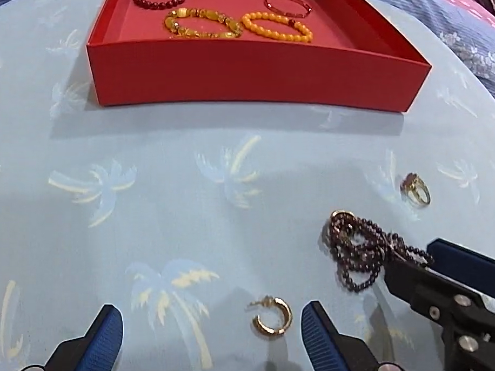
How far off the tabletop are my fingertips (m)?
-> 0.017 metres.
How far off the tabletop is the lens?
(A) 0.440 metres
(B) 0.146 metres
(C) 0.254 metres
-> B
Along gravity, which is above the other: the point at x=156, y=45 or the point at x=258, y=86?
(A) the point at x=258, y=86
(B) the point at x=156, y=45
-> B
